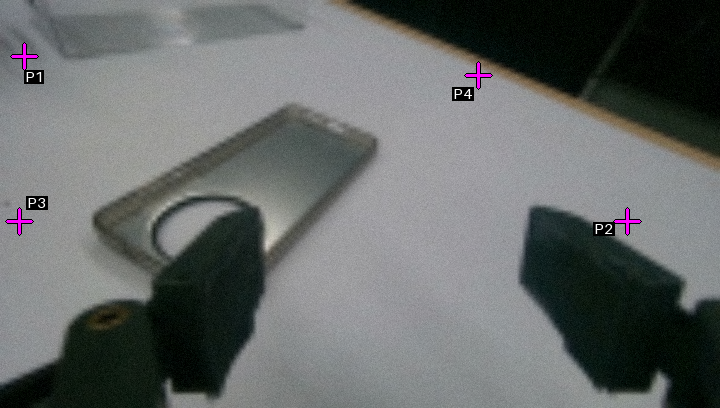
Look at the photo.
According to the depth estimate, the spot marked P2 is 25.5 cm from the camera.
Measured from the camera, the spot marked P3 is 17.4 cm away.
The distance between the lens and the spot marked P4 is 42.4 cm.
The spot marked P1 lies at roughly 28.7 cm from the camera.
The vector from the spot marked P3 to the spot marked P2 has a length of 35.7 cm.
